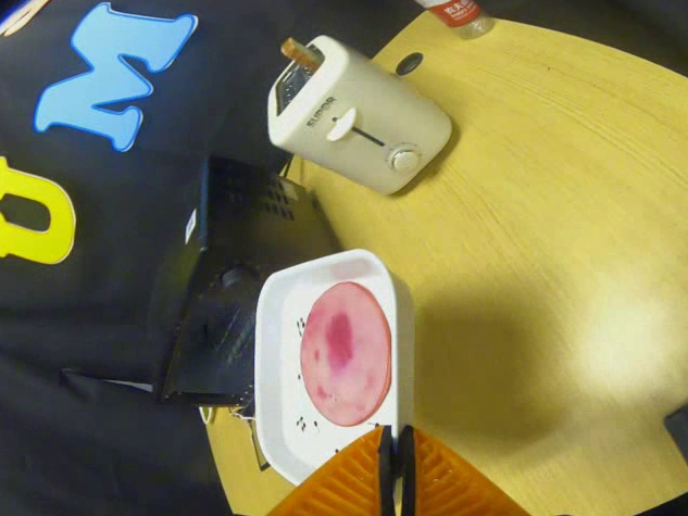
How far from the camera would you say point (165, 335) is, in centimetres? 36.7 centimetres
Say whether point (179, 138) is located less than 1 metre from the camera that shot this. Yep
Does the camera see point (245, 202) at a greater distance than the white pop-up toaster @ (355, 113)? Yep
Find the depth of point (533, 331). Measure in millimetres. 232 millimetres
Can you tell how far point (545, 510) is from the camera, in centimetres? 15.8 centimetres
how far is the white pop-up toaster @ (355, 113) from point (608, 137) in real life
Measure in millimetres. 225 millimetres
